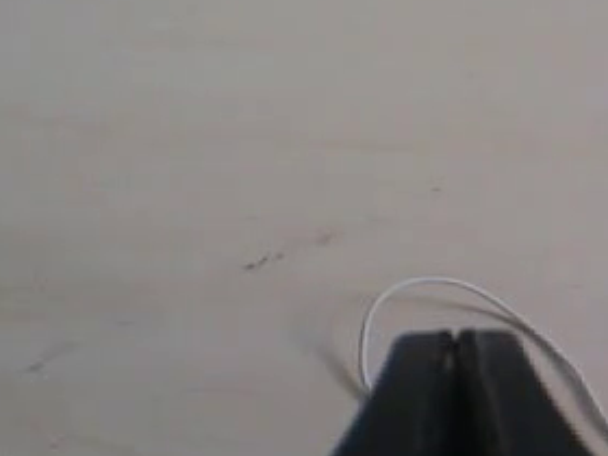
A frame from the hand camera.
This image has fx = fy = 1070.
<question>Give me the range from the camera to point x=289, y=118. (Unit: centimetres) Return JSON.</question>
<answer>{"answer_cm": 45.0}</answer>
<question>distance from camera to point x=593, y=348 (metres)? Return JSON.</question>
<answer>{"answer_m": 0.351}</answer>
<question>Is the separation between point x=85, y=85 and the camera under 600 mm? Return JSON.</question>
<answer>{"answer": true}</answer>
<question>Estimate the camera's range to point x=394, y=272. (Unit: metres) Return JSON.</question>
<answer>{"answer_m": 0.380}</answer>
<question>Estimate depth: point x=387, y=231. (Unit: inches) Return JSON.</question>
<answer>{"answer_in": 15.6}</answer>
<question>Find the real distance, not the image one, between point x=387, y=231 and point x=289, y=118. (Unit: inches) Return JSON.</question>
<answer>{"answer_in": 3.2}</answer>
